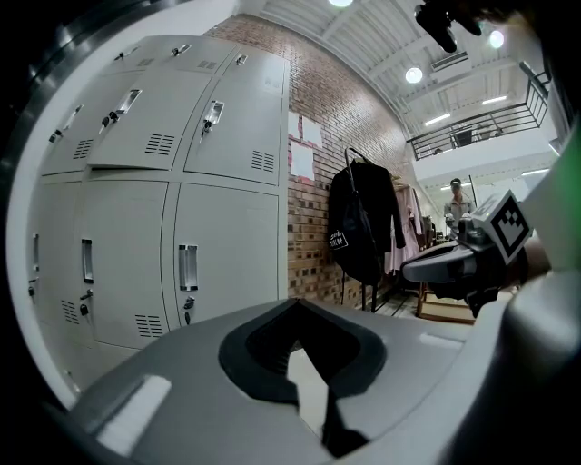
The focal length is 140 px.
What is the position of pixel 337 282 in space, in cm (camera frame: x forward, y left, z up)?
(106.2, -37.5, -42.0)

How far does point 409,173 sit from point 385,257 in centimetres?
256.1

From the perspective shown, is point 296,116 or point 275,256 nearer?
point 275,256

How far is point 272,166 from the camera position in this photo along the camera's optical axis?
0.394 m

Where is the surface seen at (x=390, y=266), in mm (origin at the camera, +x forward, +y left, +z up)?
(1200, -1010, -352)

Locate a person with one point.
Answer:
[457, 195]

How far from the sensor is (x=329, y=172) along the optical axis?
3.593 feet

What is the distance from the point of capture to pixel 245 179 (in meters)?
0.352

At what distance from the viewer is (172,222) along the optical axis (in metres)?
0.257

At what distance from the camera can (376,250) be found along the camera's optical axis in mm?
708

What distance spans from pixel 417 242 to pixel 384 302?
89.1cm

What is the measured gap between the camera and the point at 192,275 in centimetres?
26.8

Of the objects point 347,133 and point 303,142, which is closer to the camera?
point 303,142

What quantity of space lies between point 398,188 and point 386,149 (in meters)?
1.305

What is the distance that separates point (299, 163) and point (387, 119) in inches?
122.24

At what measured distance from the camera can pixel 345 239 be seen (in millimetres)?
750

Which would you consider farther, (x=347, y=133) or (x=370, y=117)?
(x=370, y=117)

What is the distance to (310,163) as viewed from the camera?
3.288 feet
